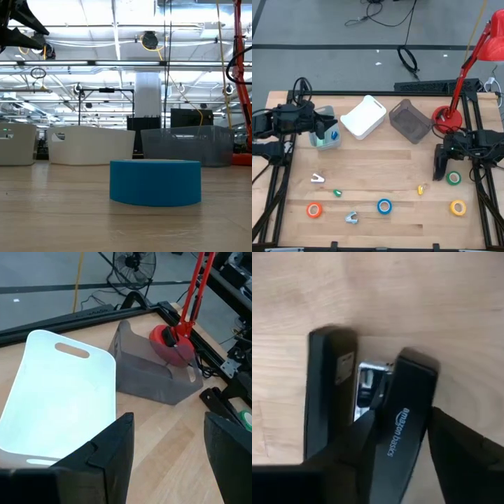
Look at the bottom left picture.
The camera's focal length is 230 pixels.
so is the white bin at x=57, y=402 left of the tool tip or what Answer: Yes
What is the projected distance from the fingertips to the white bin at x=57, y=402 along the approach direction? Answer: 185 mm
